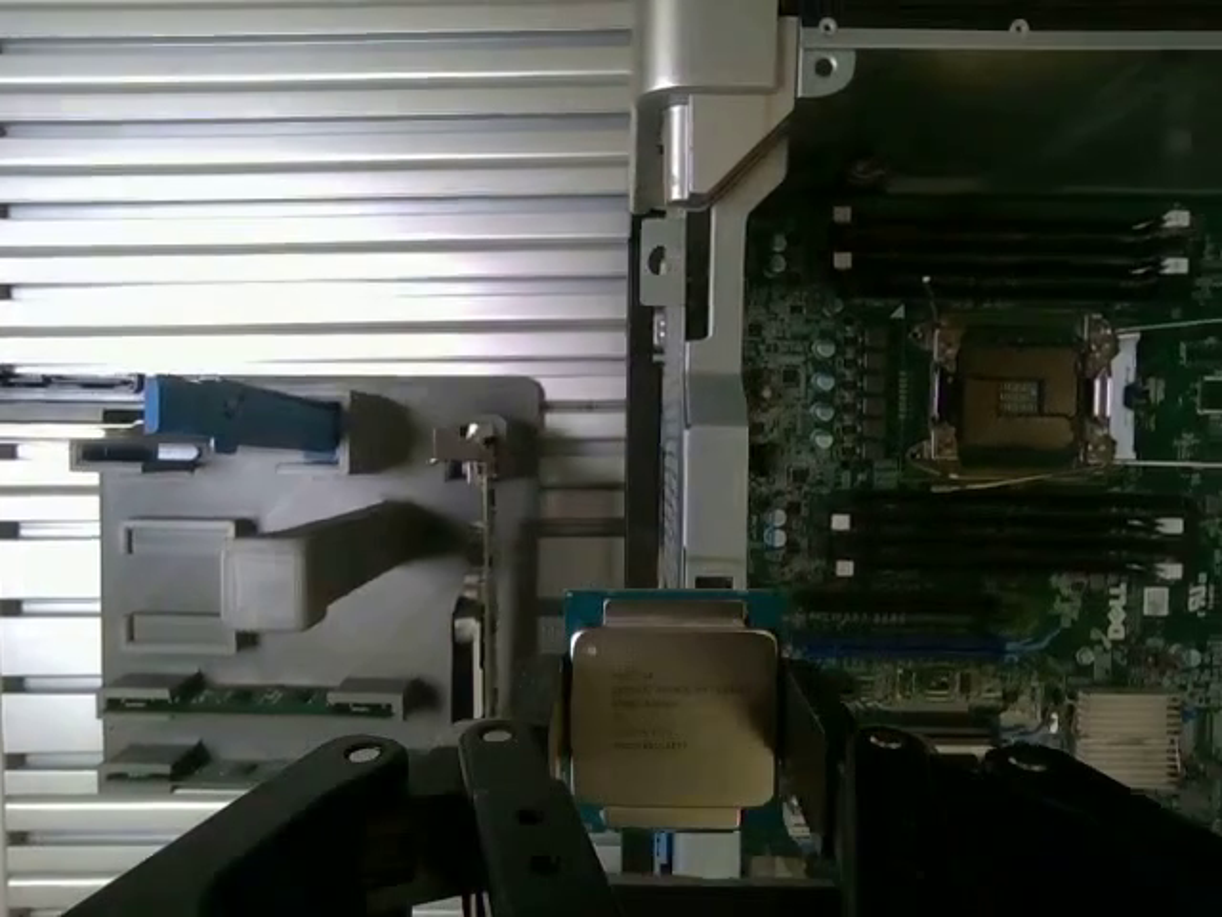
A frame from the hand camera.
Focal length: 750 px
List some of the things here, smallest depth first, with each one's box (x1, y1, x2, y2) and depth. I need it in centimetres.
1. gray metal computer case: [632, 0, 1222, 588], 19.9 cm
2. blue plastic part: [143, 376, 344, 455], 24.1 cm
3. black memory slot: [834, 224, 1190, 258], 34.0 cm
4. black memory slot: [832, 197, 1191, 239], 34.4 cm
5. black memory slot: [834, 250, 1163, 285], 34.4 cm
6. black memory slot: [838, 271, 1176, 304], 34.5 cm
7. CPU socket: [913, 313, 1119, 478], 34.8 cm
8. black memory slot: [836, 487, 1195, 516], 34.8 cm
9. green computer motherboard: [745, 193, 1222, 829], 34.9 cm
10. black memory slot: [852, 504, 1161, 535], 34.9 cm
11. black memory slot: [834, 525, 1190, 562], 34.9 cm
12. black memory slot: [834, 543, 1157, 575], 35.0 cm
13. blue plastic part: [787, 636, 1006, 661], 35.5 cm

